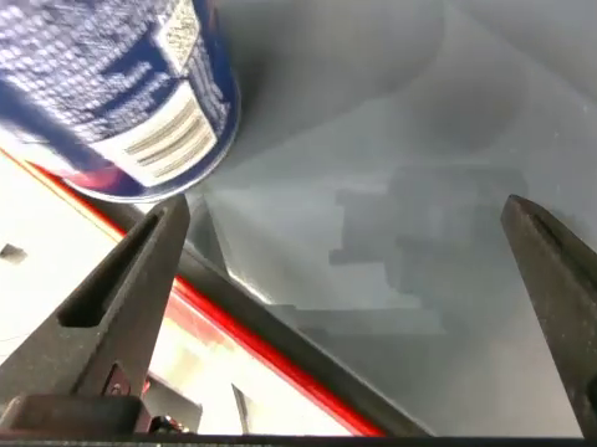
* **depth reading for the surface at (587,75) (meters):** 0.158
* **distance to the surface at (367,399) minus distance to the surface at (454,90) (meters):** -0.024
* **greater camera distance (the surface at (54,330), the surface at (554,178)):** surface at (554,178)
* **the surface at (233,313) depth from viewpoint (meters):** 0.132
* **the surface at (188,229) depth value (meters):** 0.135
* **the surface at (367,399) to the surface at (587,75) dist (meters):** 0.150
